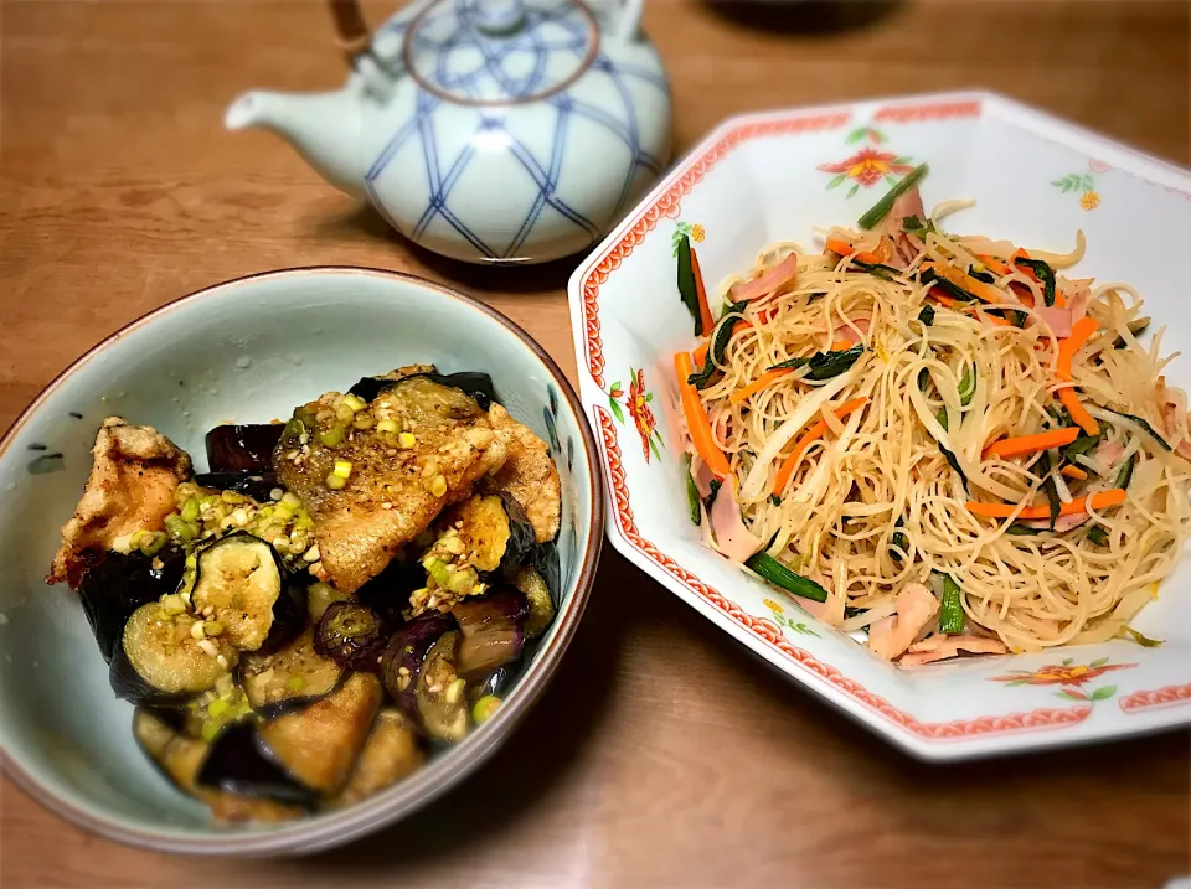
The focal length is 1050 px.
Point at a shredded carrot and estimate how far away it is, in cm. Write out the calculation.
Position in the image: (1046, 510)
Endpoints: (969, 511), (1124, 500)
Span in the image = √((1124 − 969)² + (511 − 500)²) = 155 px
Physical span ≈ 5.0 cm
Depth = focal length × physical span ÷ span in the image = 1050 × 5.0 ÷ 155 = 33.9 cm
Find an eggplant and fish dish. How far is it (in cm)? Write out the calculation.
Position in the image: (319, 588)
Endpoints: (111, 673), (557, 487)
Span in the image = √((557 − 111)² + (673 − 487)²) = 483 px
Physical span ≈ 14.4 cm
Depth = focal length × physical span ÷ span in the image = 1050 × 14.4 ÷ 483 = 31.3 cm
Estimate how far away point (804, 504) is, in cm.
34.5
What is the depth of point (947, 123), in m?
0.390
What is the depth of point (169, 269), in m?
0.446
